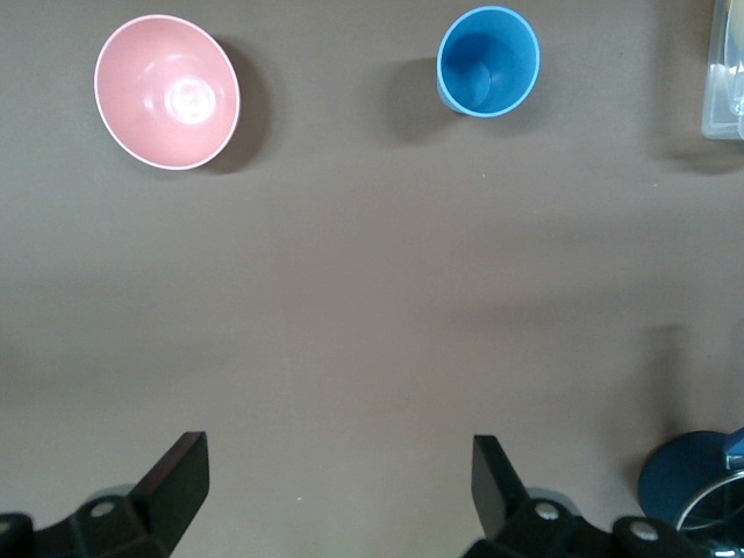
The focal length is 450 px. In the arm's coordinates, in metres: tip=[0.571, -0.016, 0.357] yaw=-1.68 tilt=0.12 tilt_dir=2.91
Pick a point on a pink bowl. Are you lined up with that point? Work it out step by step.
Pink bowl: at (166, 81)
Where the gripper would land: (366, 258)
Offset right in the image ≈ -0.200 m
Offset up in the image ≈ 0.187 m
Image right, in the arm's axes = (cos(yaw), sin(yaw)) = (cos(-1.68), sin(-1.68)) = (-0.109, -0.994)
Image up, in the arm's axes = (-sin(yaw), cos(yaw)) = (0.994, -0.109)
Move = offset right × image right + offset up × image up = -0.200 × (-0.109, -0.994) + 0.187 × (0.994, -0.109) = (0.208, 0.178) m
Goal = tip + move = (0.571, -0.016) + (0.208, 0.178) = (0.779, 0.162) m
Distance to move = √(0.208² + 0.178²) = 0.274 m
Lined up (within 0.02 m)? 0.274 ≥ 0.02, so no
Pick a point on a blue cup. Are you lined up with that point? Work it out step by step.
Blue cup: at (489, 49)
Where the gripper would land: (366, 258)
Offset right in the image ≈ 0.121 m
Offset up in the image ≈ 0.211 m
Image right, in the arm's axes = (cos(yaw), sin(yaw)) = (cos(-1.68), sin(-1.68)) = (-0.109, -0.994)
Image up, in the arm's axes = (-sin(yaw), cos(yaw)) = (0.994, -0.109)
Move = offset right × image right + offset up × image up = 0.121 × (-0.109, -0.994) + 0.211 × (0.994, -0.109) = (0.197, -0.143) m
Goal = tip + move = (0.571, -0.016) + (0.197, -0.143) = (0.768, -0.159) m
Distance to move = √(0.197² + (-0.143)²) = 0.243 m
Lined up (within 0.02 m)? 0.243 ≥ 0.02, so no
